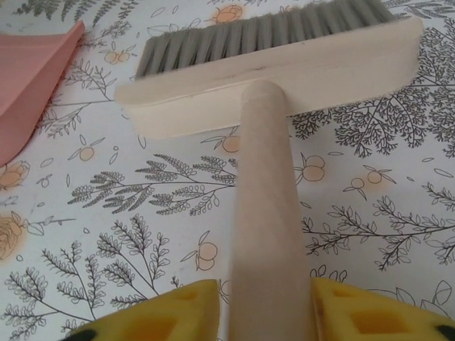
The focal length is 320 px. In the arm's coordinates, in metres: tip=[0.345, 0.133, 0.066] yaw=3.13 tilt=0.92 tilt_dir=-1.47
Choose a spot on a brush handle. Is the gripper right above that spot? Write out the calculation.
Brush handle: pixel (270, 222)
Spot straight below the gripper: (264, 293)
Error right in the image ≈ 0.004 m
Error up in the image ≈ 0.017 m
Image right, in the arm's axes = (cos(yaw), sin(yaw)) = (cos(3.13), sin(3.13)) = (-1.000, 0.012)
Image up, in the arm's axes = (-sin(yaw), cos(yaw)) = (-0.012, -1.000)
Move = error right · image right + error up · image up = 0.004 · (-1.000, 0.012) + 0.017 · (-0.012, -1.000) = (-0.004, -0.017) m
Target = tip + move = (0.345, 0.133) + (-0.004, -0.017) = (0.341, 0.116) m
Distance to move = √((-0.004)² + (-0.017)²) = 0.017 m
Lined up (within 0.02 m)? 0.017 < 0.02, so yes
